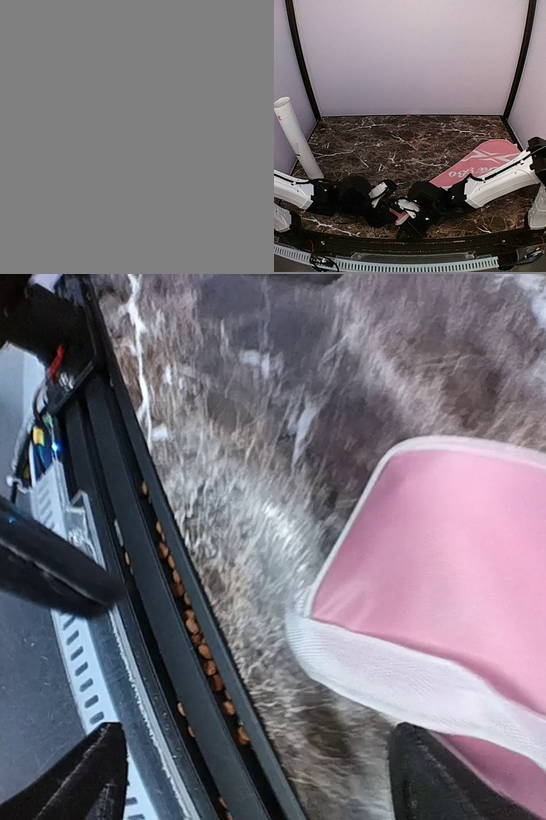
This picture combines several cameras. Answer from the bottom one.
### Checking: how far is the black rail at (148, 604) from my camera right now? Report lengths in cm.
19.7

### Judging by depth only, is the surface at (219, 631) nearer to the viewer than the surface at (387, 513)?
No

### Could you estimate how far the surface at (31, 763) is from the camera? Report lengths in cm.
23.7

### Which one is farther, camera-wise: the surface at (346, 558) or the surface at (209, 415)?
surface at (209, 415)

